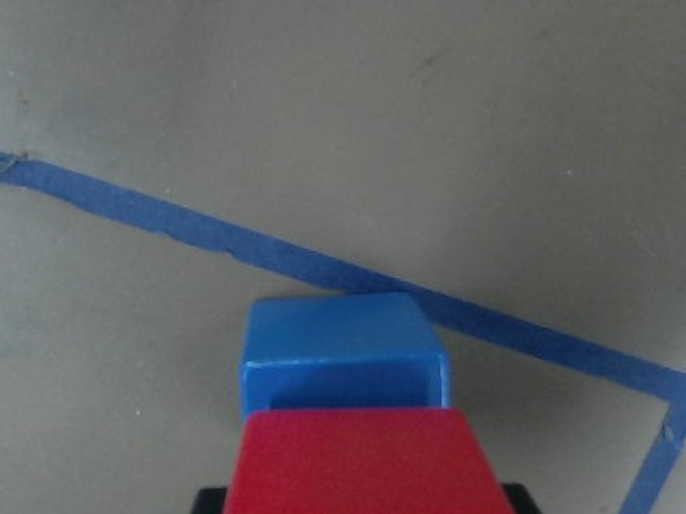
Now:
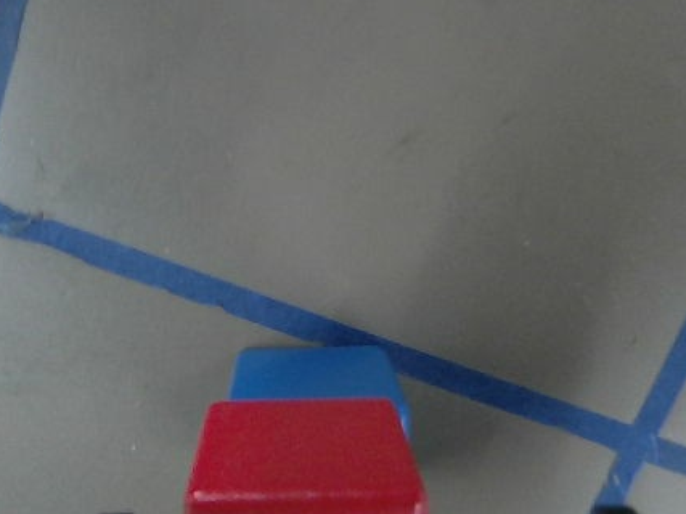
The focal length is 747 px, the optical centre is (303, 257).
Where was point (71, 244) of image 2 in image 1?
[60, 188]
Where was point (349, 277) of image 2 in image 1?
[371, 216]
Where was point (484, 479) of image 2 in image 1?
[524, 437]
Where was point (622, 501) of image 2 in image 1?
[676, 457]
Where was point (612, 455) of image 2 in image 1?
[665, 406]
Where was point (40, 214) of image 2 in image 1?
[25, 154]
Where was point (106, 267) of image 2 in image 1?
[100, 212]
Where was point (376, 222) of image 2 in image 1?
[401, 153]
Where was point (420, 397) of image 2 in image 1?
[452, 348]
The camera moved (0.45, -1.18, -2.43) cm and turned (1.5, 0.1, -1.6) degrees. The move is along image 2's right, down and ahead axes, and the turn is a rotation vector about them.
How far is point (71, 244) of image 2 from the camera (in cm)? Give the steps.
In image 1: (60, 188)
Lens distortion: small
Without the rotation = (60, 188) rotated by (-1.5, -0.1, 1.6) degrees = (61, 201)
Parallax in y = 201 − 244 = -43 px
Pixels from centre = 201 − 257 = -56 px
Depth = (focal length × move down − pixels from centre × move ahead) / parallax = (747 × (-1.18) − (-56) × (-2.43)) / (-43) = (-881.46 − 136.08) / (-43) = -1017.54 / (-43) = 23.7 cm
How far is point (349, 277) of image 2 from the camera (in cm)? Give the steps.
In image 1: (371, 216)
Lens distortion: small
Without the rotation = (371, 216) rotated by (-1.5, -0.1, 1.6) degrees = (370, 237)
Parallax in y = 237 − 277 = -40 px
Pixels from centre = 237 − 257 = -20 px
Depth = (focal length × move down − pixels from centre × move ahead) / parallax = (747 × (-1.18) − (-20) × (-2.43)) / (-40) = (-881.46 − 48.6) / (-40) = -930.06 / (-40) = 23.3 cm
